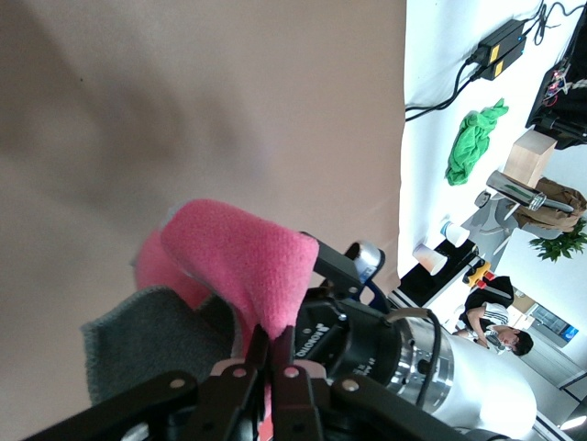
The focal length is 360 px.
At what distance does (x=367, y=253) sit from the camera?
0.979 ft

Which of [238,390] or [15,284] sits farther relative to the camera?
[15,284]

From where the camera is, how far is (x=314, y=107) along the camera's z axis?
1.718 feet

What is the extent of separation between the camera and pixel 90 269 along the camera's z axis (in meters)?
0.437

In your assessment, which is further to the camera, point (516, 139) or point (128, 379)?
point (516, 139)

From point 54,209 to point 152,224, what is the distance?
0.113m

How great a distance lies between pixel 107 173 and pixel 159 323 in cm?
26.7

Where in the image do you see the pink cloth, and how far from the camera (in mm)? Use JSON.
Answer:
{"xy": [241, 262], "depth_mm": 164}

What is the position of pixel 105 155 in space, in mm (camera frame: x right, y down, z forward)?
(-203, -73, 374)

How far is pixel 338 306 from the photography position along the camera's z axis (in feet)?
0.850

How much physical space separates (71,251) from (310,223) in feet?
1.329

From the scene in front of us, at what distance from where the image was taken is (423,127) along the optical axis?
2.481 ft

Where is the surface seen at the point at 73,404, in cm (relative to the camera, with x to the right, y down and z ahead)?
(-34.2, 27.6, 54.1)

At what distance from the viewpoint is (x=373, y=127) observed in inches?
25.32

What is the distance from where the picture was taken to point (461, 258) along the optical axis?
1655 mm

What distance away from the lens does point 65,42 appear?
11.83 inches

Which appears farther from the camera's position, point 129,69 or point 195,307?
point 129,69

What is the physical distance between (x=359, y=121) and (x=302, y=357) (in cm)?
46.1
